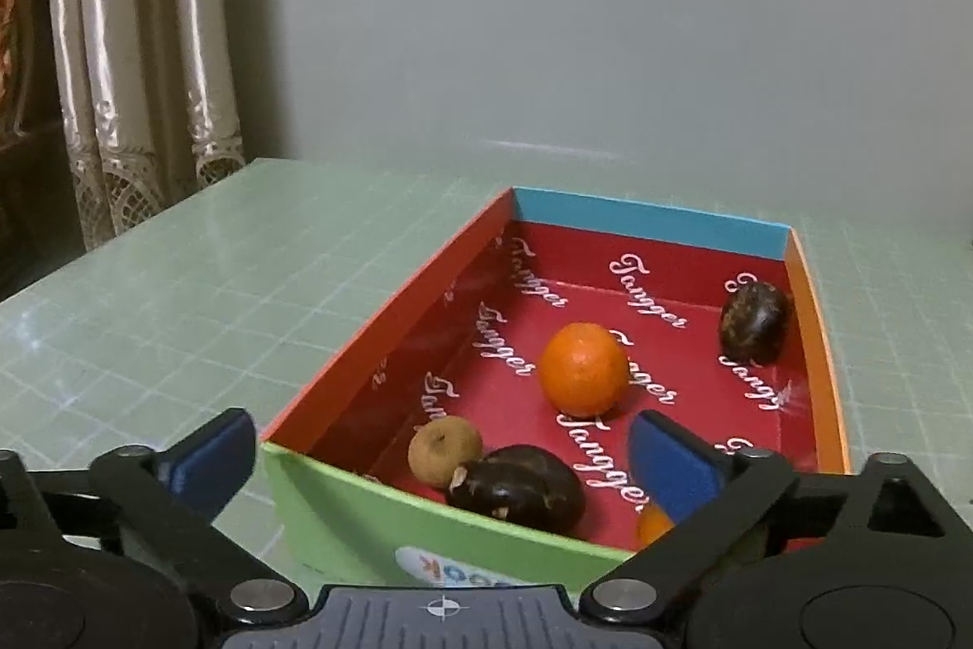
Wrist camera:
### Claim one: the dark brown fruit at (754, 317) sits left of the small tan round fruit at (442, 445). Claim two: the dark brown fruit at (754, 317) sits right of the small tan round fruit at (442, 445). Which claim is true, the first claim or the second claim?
The second claim.

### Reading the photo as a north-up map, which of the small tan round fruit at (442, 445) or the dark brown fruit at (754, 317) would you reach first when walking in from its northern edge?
The dark brown fruit.

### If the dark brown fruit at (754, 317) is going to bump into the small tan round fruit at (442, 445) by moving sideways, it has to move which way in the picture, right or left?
Left.

